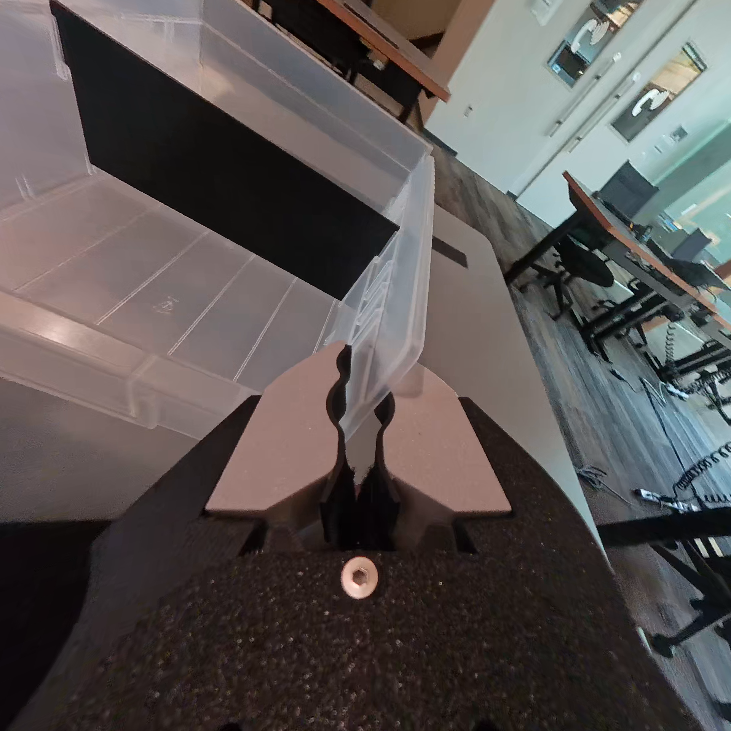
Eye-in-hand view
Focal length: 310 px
- closest to lens, the grey table at (474, 356) or the surface at (515, 656): the surface at (515, 656)
- camera range to the surface at (597, 185): 423.0 cm
- the surface at (703, 132) z distance from camera: 371.4 cm
- how much farther the surface at (695, 613) is than the surface at (38, 549): 130.9 cm
